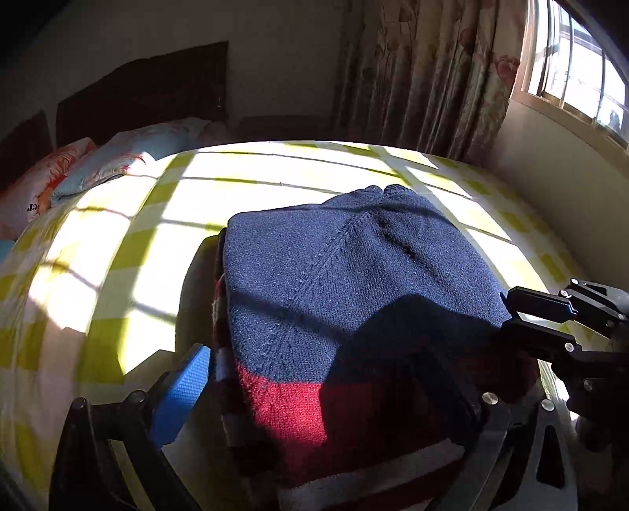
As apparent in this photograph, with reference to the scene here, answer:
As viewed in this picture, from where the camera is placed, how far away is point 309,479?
0.07m

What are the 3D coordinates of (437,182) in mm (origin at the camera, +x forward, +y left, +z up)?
(368, -218, 156)

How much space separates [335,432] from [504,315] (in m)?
0.14

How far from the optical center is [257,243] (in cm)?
16.1

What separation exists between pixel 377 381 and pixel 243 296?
0.267 ft

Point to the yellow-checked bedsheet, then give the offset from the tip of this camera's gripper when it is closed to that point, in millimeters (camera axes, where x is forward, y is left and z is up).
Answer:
(117, 256), offset (52, 192, 50)

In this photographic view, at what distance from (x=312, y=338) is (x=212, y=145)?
3.937ft

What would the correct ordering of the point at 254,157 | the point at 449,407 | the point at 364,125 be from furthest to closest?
the point at 364,125
the point at 254,157
the point at 449,407

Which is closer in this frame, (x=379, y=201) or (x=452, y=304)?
(x=452, y=304)

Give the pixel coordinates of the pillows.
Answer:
(98, 168)

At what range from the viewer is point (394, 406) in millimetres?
91

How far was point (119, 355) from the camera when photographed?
0.12 metres

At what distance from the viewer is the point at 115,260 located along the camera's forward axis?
17.8cm

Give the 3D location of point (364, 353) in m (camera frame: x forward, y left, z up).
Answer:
(0.113, -0.025, -0.040)

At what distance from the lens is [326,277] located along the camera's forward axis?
5.76 inches

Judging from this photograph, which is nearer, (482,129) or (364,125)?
(482,129)

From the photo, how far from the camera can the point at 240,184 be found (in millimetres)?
285

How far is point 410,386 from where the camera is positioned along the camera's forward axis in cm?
9.6

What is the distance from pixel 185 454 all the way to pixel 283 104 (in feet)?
5.73
